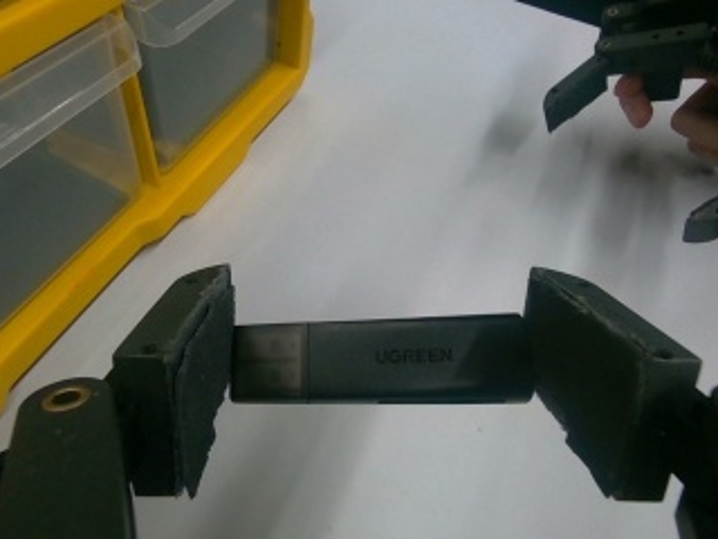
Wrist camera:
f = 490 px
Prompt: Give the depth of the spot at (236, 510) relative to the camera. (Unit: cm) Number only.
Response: 17.5

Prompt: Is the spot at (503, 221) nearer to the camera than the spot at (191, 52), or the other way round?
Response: spot at (191, 52)

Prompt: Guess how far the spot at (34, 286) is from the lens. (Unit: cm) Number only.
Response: 17.6

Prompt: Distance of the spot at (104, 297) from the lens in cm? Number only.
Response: 21.3

